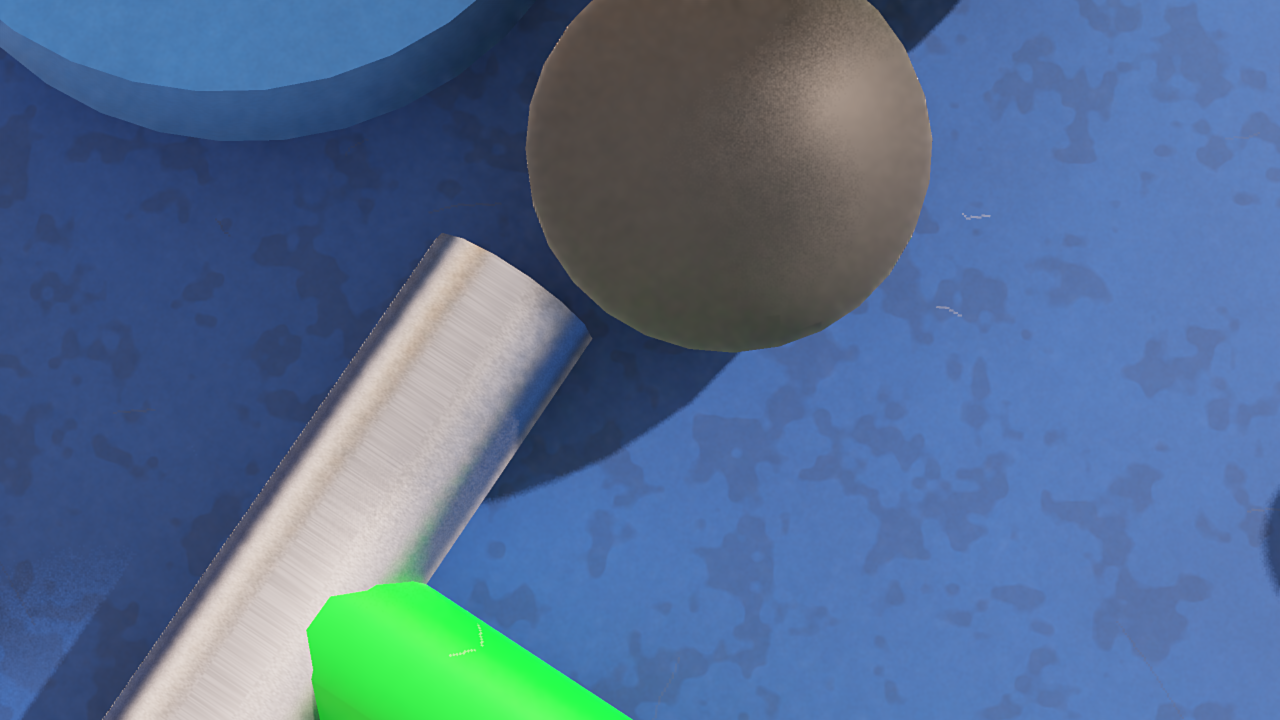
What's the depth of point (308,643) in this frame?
Around 390 millimeters.
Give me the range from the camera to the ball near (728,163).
Around 374 millimeters.
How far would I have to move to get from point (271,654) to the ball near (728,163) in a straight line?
Around 91 millimeters.
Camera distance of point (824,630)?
Around 416 millimeters.
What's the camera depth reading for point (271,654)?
Around 388 millimeters.
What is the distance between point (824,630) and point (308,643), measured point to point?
Around 76 millimeters.
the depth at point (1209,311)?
Around 427 millimeters.
